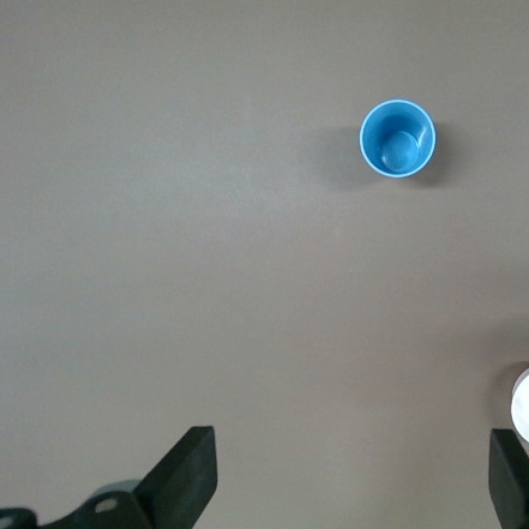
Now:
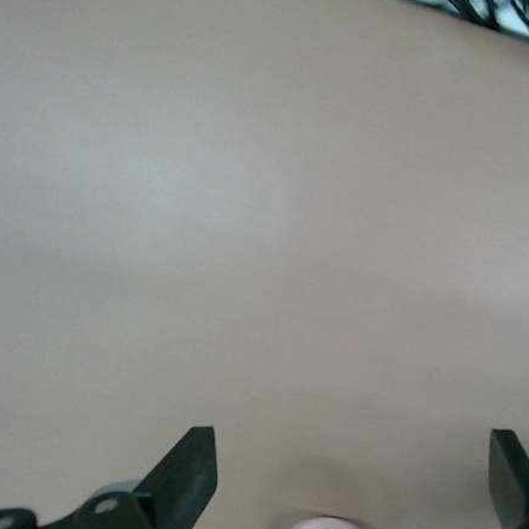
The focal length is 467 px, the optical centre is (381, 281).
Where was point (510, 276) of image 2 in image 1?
out of view
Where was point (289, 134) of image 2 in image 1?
[430, 47]
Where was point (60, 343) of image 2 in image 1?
[296, 275]
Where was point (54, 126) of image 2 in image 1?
[245, 103]
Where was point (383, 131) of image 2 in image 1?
[508, 17]
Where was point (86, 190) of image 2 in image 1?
[282, 146]
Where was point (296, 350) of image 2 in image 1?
[484, 228]
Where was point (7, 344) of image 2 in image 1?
[258, 287]
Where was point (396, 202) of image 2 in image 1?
out of view
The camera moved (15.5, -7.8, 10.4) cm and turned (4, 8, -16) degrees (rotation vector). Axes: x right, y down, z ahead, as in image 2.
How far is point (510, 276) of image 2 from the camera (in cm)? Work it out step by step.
Match in image 1: out of view, so can't triangulate
Estimated depth ≈ 54.2 cm
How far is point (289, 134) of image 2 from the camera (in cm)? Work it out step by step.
Match in image 1: (430, 47)
Lens distortion: small
Without the rotation = (430, 47) rotated by (-4, -8, 16) degrees = (420, 101)
Parallax in x = 420 − 289 = 131 px
Pixels from centre = 420 − 381 = 39 px
Depth = (focal length × move right − pixels from centre × move ahead) ÷ parallax = (467 × 15.5 − 39 × 10.4) ÷ 131 = (7238.5 − 405.6) ÷ 131 = 6832.9 ÷ 131 = 52.2 cm
